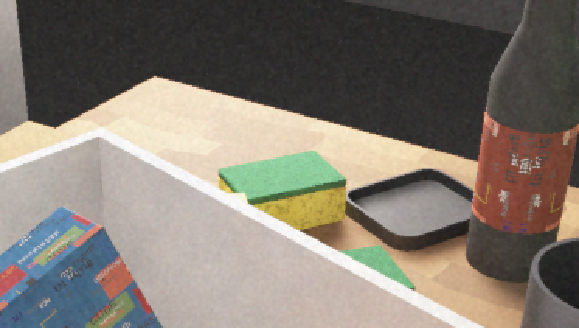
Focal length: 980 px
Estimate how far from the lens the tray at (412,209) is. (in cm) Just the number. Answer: 78.7
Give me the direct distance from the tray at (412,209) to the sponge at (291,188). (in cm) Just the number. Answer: 10.8
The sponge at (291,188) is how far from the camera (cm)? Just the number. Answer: 73.8
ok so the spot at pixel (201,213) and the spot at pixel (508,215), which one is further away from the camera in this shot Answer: spot at pixel (508,215)
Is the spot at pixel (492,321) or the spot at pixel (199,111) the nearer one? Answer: spot at pixel (492,321)
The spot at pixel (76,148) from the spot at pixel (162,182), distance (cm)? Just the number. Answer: 6.6
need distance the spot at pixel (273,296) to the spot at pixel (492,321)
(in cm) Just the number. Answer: 18.9
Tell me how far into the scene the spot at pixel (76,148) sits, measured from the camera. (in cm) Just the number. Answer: 61.0
